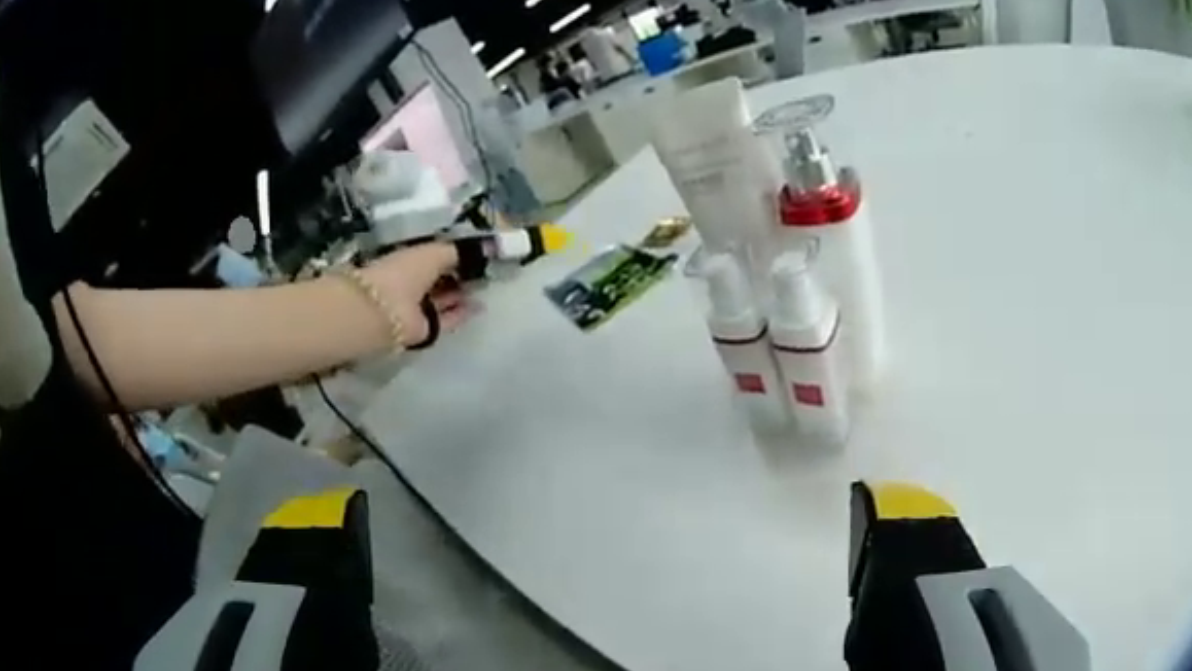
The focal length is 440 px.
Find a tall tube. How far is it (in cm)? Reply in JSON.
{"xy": [709, 165], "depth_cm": 20.5}
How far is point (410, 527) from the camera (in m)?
0.304
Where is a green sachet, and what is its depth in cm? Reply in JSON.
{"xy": [612, 285], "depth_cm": 49.7}
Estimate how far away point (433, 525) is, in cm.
31.5
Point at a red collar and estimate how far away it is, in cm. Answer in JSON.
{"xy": [820, 200], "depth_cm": 17.1}
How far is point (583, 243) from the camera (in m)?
0.666
